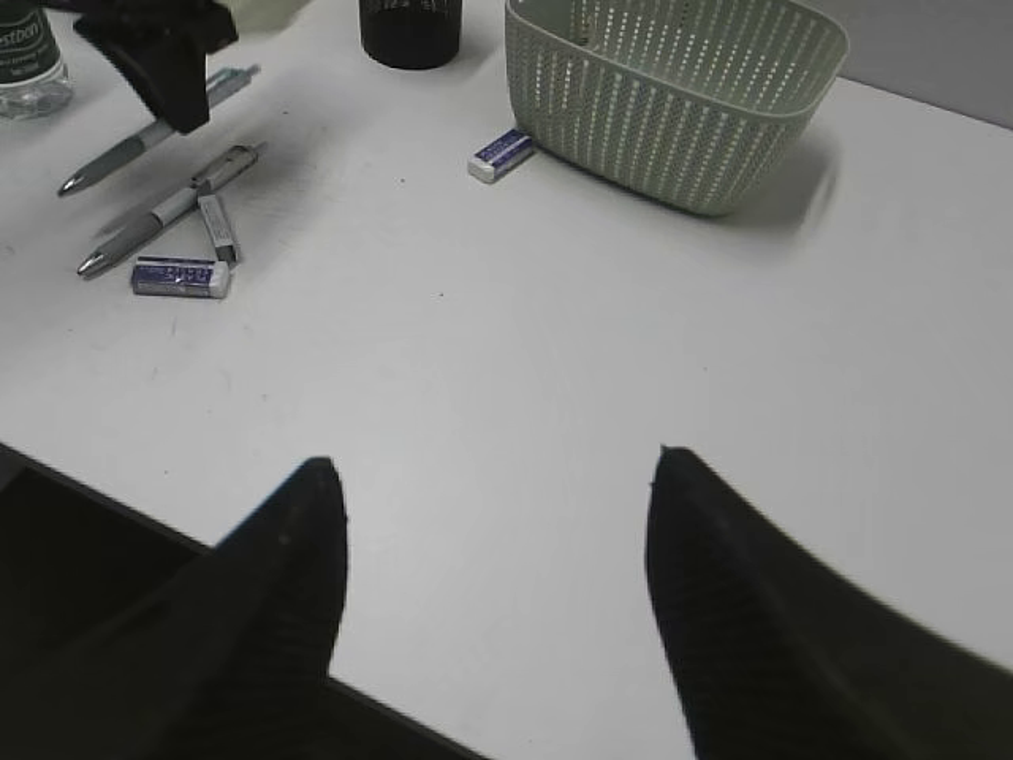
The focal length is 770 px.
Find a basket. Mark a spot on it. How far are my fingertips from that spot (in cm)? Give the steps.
Where the fingertips would meet: pixel (502, 512), depth ≈ 12.1 cm
Basket: pixel (675, 97), depth ≈ 44.8 cm
Forward = object depth - fingertip depth = 44.8 - 12.1 = 32.7 cm
Right of the fingertips ≈ 9.6 cm
Down from the fingertips ≈ -17.0 cm
Total distance = √(forward² + right² + down²) = √(32.7² + 9.6² + (-17.0)²) = 38.1 cm
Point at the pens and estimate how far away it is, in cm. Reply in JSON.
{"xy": [170, 211], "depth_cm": 46.2}
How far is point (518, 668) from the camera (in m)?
0.325
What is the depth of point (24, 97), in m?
0.502
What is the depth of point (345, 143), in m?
0.530
